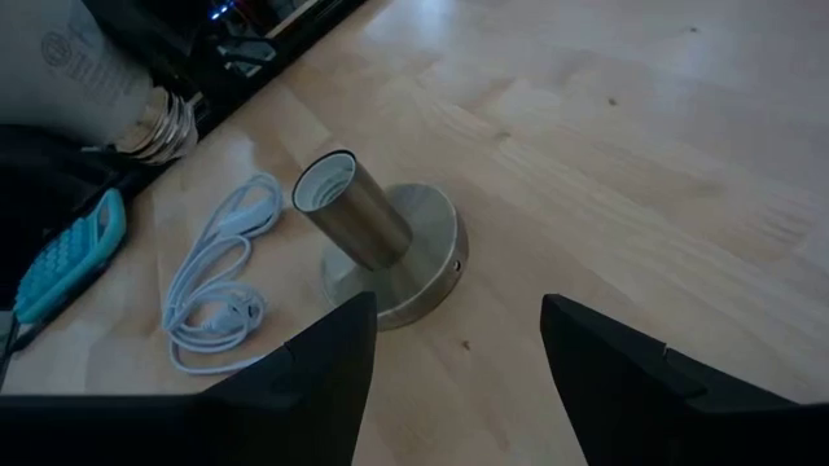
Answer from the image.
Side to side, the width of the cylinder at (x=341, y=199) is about 4 centimeters.
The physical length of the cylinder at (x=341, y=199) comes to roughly 7 centimeters.
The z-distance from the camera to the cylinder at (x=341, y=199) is 20 centimeters.
